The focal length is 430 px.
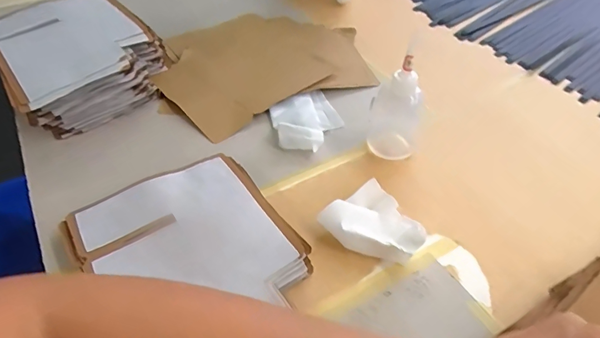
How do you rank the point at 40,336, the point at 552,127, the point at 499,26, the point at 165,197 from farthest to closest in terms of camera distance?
1. the point at 499,26
2. the point at 552,127
3. the point at 165,197
4. the point at 40,336

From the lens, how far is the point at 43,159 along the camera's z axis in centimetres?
59.5

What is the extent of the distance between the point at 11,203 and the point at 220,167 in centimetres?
100.2

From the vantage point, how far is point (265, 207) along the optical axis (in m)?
0.485

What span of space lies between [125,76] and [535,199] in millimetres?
556

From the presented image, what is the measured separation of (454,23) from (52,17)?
2.267 feet

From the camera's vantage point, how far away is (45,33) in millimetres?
635

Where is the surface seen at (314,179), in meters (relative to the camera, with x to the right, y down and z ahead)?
(0.018, 0.014, 0.545)

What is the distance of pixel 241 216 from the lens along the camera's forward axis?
0.474 metres

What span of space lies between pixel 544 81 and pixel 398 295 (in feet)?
1.537

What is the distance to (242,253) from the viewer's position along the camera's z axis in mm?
442

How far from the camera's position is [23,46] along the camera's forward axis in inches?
25.00

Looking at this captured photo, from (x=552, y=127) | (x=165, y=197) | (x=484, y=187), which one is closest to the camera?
(x=165, y=197)

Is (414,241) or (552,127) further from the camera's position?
(552,127)

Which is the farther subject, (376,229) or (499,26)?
(499,26)

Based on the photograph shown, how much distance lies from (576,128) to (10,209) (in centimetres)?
137.4

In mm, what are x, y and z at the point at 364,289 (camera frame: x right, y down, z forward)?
(66, 123, 438)

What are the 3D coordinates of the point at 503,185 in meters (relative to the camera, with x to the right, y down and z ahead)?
(0.262, 0.021, 0.553)

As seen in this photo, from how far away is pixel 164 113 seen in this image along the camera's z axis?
0.638 metres

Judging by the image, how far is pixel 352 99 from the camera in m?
0.669

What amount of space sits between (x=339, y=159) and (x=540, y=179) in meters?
0.260

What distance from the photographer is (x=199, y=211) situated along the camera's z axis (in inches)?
18.95

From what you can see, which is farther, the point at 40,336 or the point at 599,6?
the point at 599,6
